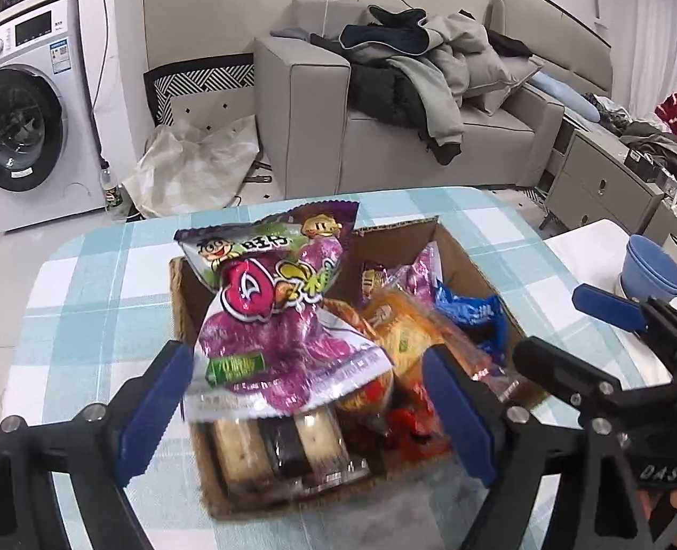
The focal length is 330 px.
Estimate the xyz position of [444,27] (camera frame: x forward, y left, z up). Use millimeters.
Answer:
(998, -456, 974)

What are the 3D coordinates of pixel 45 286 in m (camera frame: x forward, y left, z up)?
(0.272, 0.340, -0.020)

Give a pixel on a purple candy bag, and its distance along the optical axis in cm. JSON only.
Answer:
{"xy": [273, 326], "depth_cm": 14.8}

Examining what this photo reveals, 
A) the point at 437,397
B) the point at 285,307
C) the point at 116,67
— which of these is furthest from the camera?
the point at 116,67

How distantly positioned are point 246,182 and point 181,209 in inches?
13.28

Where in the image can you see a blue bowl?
(652, 269)

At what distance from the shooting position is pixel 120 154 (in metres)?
1.022

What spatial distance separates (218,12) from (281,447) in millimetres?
1798

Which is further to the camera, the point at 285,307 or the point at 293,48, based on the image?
the point at 293,48

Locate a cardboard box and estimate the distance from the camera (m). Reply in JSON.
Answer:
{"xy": [458, 264], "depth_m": 0.239}

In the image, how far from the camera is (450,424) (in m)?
0.088

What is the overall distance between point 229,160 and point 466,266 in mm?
1440

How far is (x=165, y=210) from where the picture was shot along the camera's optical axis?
3.586 ft

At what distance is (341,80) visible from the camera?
883 mm

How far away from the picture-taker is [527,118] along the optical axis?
53.57 inches

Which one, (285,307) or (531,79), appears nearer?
(285,307)

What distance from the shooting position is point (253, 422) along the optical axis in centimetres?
14.3

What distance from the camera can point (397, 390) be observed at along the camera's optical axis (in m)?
0.177

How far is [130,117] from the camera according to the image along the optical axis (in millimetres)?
978

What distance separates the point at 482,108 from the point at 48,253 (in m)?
2.005
